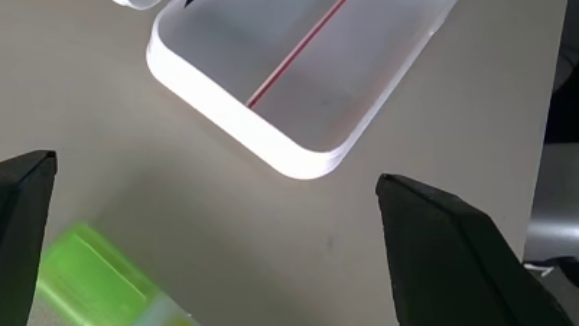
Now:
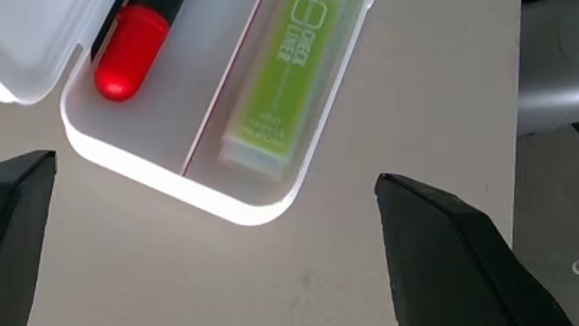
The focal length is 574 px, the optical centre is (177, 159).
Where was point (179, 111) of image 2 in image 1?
[252, 63]
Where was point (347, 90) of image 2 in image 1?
[400, 97]
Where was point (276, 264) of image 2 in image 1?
[310, 217]
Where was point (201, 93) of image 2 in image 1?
[274, 56]
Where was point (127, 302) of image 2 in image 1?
[164, 206]
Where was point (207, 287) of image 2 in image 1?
[241, 217]
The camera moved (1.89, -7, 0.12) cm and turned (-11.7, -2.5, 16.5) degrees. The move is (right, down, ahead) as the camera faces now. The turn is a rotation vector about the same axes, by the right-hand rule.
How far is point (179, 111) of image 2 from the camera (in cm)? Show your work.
Same point in image 1: (252, 63)
Lens distortion: small
Corrected for the turn = (252, 63) rotated by (11.7, 2.5, -16.5) degrees = (233, -86)
Disparity in y = -86 - 111 = -197 px
Pixels from centre = -86 - 159 = -245 px
Depth = (focal length · move down - pixels from centre · move ahead) / disparity = (574 · (-7) - (-245) · 0.12) / (-197) = (-4018 - (-29.4)) / (-197) = -3988.6 / (-197) = 20.2 cm
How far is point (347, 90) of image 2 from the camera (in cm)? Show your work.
Same point in image 1: (400, 97)
Lens distortion: small
Corrected for the turn = (400, 97) rotated by (11.7, 2.5, -16.5) degrees = (396, -97)
Disparity in y = -97 - 90 = -187 px
Pixels from centre = -97 - 159 = -256 px
Depth = (focal length · move down - pixels from centre · move ahead) / disparity = (574 · (-7) - (-256) · 0.12) / (-187) = (-4018 - (-30.72)) / (-187) = -3987.28 / (-187) = 21.3 cm
